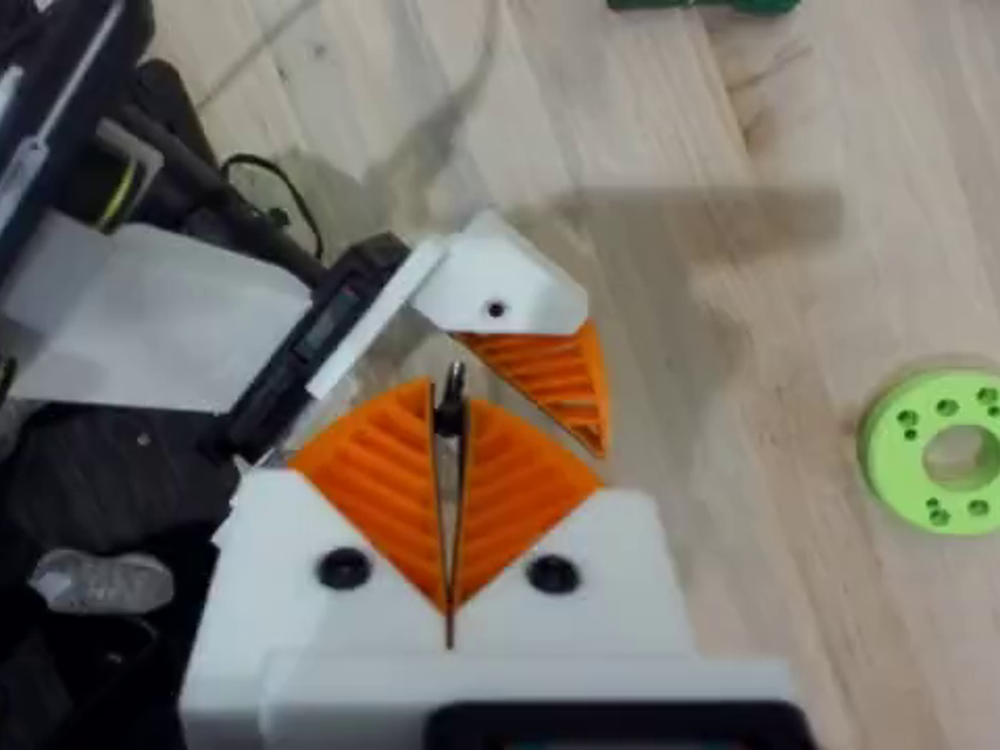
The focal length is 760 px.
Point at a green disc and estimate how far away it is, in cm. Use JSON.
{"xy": [969, 496], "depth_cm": 40.0}
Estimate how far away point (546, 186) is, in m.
0.434
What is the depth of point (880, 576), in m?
0.438
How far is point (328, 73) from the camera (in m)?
0.447
